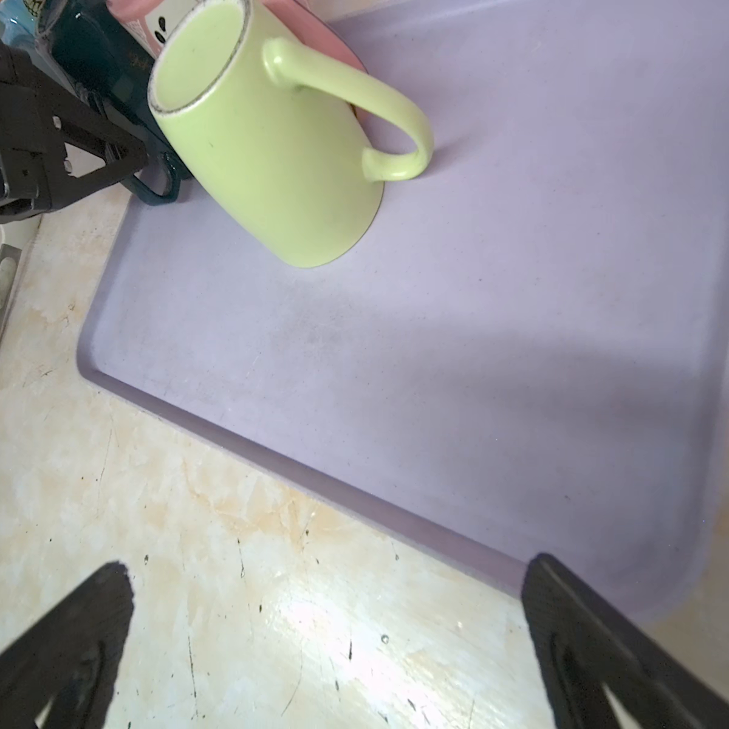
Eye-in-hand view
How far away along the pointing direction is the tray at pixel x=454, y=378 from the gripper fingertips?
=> approximately 9.8cm
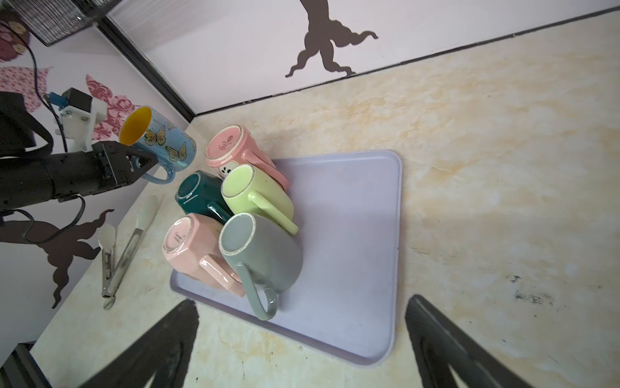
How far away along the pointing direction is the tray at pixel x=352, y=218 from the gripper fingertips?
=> approximately 20.7cm
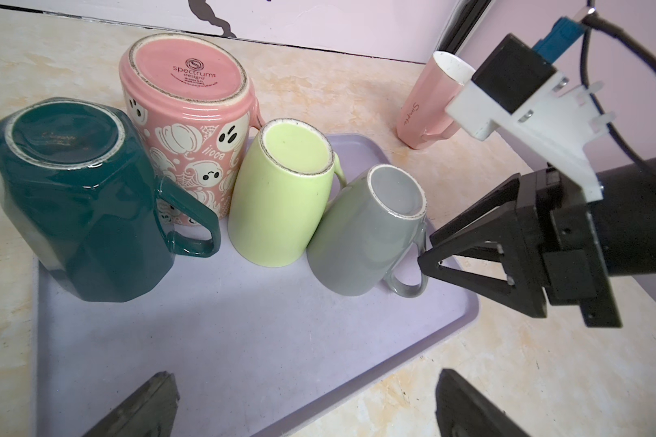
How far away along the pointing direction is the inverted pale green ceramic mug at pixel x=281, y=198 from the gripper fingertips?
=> approximately 11.9cm
